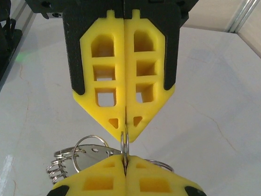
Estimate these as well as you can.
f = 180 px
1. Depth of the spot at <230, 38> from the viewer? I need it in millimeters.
The spot at <230, 38> sits about 675 mm away.
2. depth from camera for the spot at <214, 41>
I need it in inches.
I'd estimate 24.9 in.
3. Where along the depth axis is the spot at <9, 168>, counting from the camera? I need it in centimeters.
The depth is 23.9 cm.
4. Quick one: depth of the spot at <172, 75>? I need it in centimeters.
It's roughly 9.3 cm from the lens.
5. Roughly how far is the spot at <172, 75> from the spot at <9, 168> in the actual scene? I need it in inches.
Looks like 10.2 in.
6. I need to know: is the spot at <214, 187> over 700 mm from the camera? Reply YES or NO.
NO
